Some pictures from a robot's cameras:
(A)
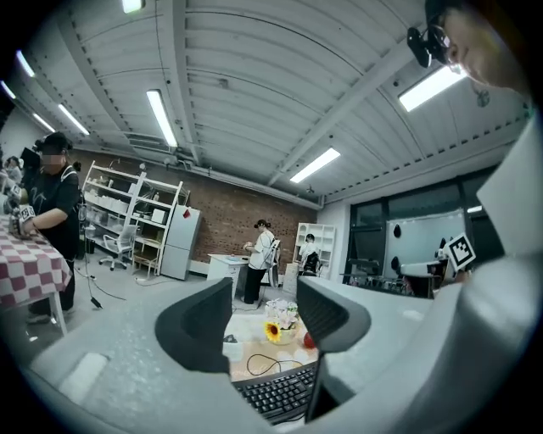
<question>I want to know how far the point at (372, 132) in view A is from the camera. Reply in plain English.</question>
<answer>Depth: 4.5 ft.</answer>
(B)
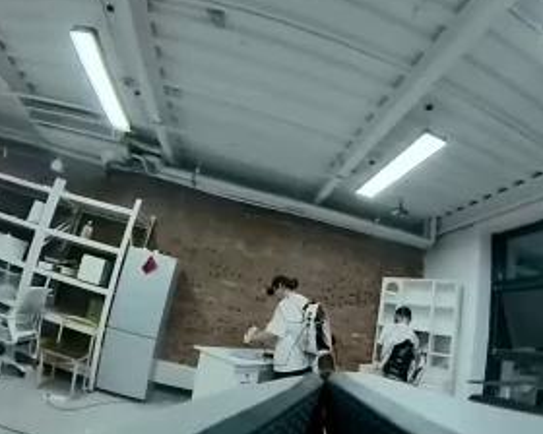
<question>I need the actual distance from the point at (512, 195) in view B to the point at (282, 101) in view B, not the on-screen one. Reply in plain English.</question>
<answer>My estimate is 8.8 ft.</answer>
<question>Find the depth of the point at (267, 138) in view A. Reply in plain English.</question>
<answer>I'd estimate 6.8 ft.</answer>
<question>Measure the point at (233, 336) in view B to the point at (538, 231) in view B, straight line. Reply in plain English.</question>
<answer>I get 12.9 ft.</answer>
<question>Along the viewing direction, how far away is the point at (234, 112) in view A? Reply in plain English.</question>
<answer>5.3 ft, roughly.</answer>
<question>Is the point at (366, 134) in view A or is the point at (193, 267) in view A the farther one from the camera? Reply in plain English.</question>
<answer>The point at (193, 267) in view A sits farther back.</answer>
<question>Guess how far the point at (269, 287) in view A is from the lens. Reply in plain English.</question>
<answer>About 10.5 ft from the camera.</answer>
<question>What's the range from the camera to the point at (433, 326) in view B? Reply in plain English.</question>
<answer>Roughly 10.0 ft from the viewpoint.</answer>
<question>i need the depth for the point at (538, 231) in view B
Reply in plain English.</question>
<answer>Maybe 8.4 ft.</answer>
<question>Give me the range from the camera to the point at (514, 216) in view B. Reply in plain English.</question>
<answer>Around 8.6 ft.</answer>
